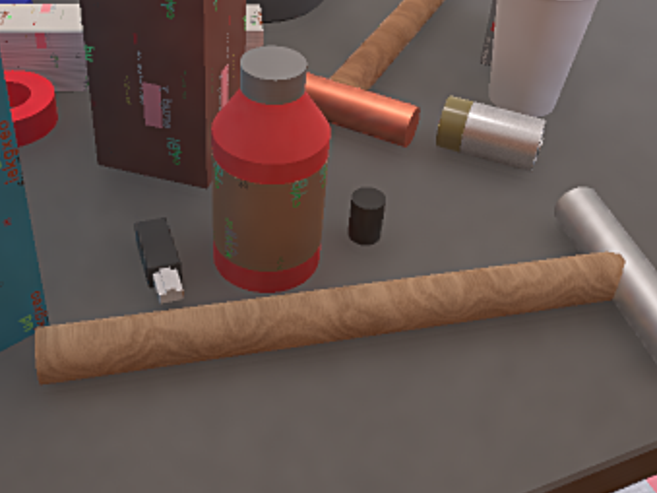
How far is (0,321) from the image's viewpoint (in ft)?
1.257

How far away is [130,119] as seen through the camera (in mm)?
469

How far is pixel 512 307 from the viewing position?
0.418 m

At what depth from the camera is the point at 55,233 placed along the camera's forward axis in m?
0.454

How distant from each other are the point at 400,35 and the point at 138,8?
23.4 centimetres

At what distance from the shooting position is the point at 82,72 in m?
0.544

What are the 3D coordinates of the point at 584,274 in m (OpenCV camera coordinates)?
(0.127, 0.013, 0.424)

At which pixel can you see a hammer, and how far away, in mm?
(380,53), 574 mm

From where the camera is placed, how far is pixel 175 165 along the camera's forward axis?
48.3cm

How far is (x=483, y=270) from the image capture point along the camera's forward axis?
0.420 metres

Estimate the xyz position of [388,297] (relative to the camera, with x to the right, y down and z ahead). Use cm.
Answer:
(2.8, 2.3, 40.2)

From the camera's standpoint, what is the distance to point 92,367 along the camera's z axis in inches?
14.69
